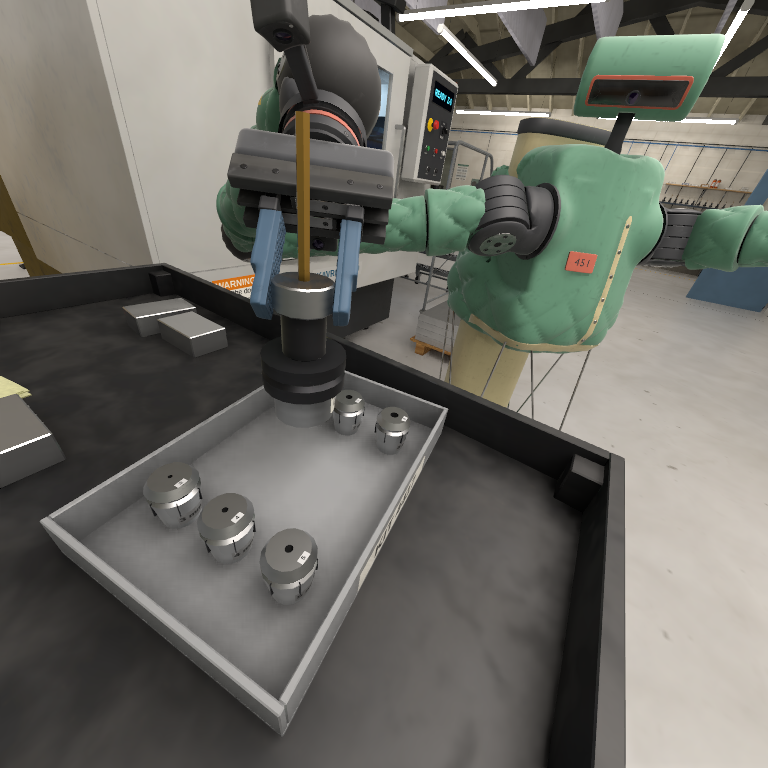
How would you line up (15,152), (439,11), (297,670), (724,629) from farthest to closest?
1. (439,11)
2. (15,152)
3. (724,629)
4. (297,670)

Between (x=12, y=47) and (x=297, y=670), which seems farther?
(x=12, y=47)

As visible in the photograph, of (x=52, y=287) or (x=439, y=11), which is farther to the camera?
(x=439, y=11)

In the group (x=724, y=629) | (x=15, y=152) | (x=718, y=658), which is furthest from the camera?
(x=15, y=152)

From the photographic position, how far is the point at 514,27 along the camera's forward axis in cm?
488.6

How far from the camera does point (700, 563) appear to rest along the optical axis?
1216 mm

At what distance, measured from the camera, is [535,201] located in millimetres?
658

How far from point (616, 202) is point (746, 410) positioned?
2728 mm

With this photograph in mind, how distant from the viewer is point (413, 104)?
1.626m

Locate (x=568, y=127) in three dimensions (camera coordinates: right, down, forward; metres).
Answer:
(0.441, -0.613, 0.765)

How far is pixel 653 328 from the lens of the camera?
374.6 cm

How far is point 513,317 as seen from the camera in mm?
791

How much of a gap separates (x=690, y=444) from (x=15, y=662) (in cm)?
261.4

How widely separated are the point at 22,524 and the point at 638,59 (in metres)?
1.033

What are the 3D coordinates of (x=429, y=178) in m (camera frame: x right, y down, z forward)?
(0.267, -1.205, 1.877)

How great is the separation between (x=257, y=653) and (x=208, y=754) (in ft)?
0.124

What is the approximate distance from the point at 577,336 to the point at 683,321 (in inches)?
190.53

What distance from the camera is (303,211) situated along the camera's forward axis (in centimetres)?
18.7

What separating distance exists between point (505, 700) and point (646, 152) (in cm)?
1139.4

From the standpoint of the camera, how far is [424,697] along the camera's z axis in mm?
172

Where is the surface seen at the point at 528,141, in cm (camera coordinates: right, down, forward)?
(35.7, -59.9, 79.0)

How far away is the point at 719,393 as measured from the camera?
8.171 feet

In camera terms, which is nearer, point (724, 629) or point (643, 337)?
point (724, 629)
